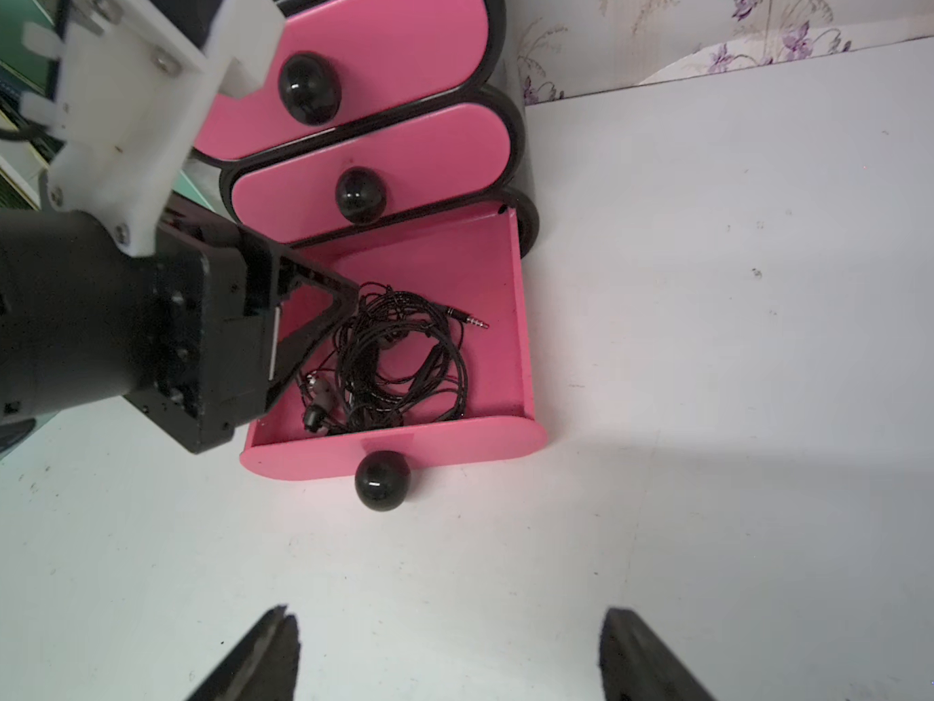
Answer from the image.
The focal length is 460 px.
1. Starting from the middle of the photo, should the arm slide right or left to touch the knob at pixel 307,79?
left
2. Trimming one side off the image so that the knob at pixel 307,79 is cut out, which side goes, the right or left?
left
